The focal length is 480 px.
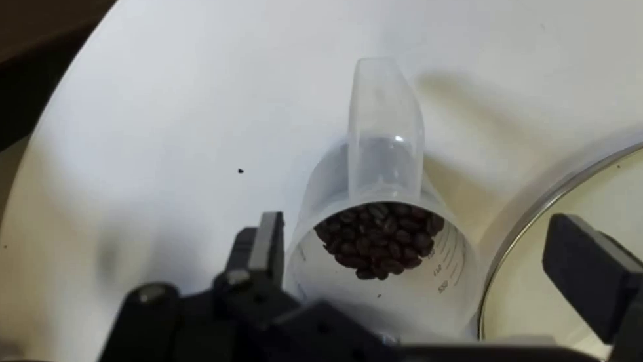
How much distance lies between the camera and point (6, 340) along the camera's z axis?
346 millimetres

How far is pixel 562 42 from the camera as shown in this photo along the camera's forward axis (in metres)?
0.24

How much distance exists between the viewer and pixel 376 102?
9.98 inches

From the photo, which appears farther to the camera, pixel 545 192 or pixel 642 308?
pixel 545 192

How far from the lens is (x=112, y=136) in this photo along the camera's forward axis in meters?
0.28

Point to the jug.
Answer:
(388, 128)

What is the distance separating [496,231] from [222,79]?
0.18 metres

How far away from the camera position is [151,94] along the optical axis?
26.4cm

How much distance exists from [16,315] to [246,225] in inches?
7.13

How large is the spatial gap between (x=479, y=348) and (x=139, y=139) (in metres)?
0.23

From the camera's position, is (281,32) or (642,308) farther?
(281,32)

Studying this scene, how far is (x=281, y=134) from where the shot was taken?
0.889 feet

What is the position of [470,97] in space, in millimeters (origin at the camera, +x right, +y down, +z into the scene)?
(80, -45, 257)

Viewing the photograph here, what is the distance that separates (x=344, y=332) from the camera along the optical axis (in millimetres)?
91

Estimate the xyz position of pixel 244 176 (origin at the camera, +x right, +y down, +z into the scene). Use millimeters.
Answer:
(-46, -3, 283)

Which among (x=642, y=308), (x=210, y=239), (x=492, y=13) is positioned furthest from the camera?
(x=210, y=239)

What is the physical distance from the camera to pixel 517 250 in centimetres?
28.8

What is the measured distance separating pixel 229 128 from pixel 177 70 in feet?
0.14
